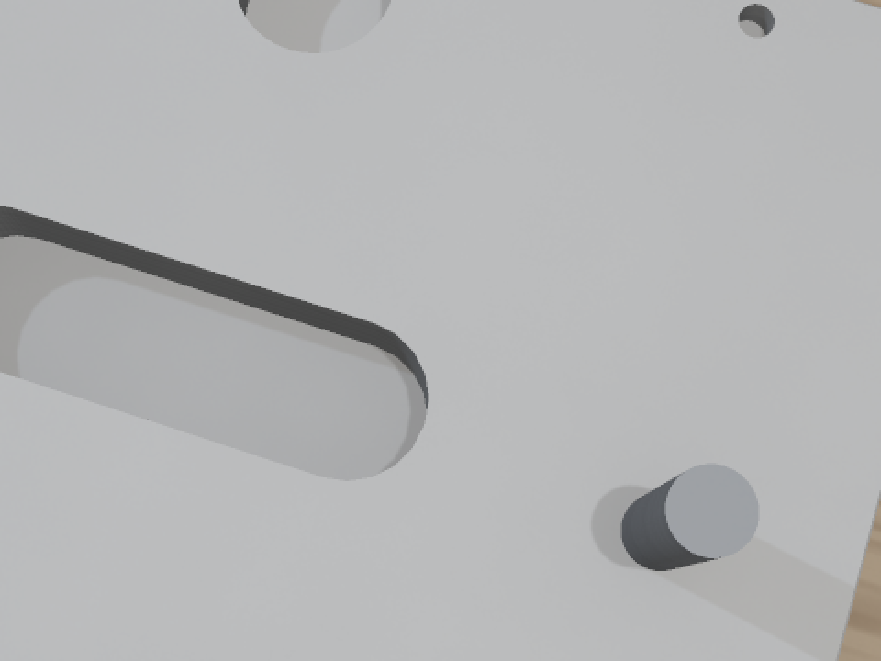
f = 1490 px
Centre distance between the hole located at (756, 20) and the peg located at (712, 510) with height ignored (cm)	10 cm
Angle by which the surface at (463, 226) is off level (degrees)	0 deg
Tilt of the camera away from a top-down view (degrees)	12 deg
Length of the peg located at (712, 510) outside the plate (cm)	5 cm
